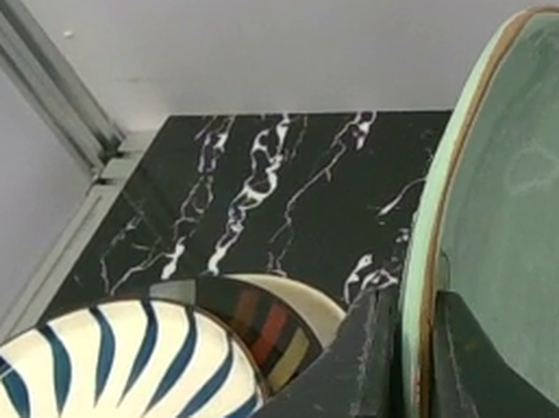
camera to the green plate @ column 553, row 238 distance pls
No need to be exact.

19 centimeters

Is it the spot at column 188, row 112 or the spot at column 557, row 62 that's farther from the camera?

the spot at column 188, row 112

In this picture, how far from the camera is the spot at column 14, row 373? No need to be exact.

42 centimeters

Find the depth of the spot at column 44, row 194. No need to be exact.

71 centimeters

